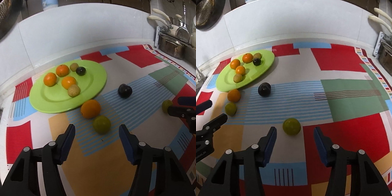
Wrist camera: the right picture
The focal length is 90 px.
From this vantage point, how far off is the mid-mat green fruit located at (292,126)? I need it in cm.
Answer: 12.6 centimetres
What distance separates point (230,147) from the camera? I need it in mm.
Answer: 126 millimetres
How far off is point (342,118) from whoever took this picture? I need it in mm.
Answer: 150 millimetres
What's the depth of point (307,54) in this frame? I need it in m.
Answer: 0.295 metres
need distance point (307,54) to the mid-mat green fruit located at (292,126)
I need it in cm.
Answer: 26.0 centimetres
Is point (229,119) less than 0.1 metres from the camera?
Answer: No
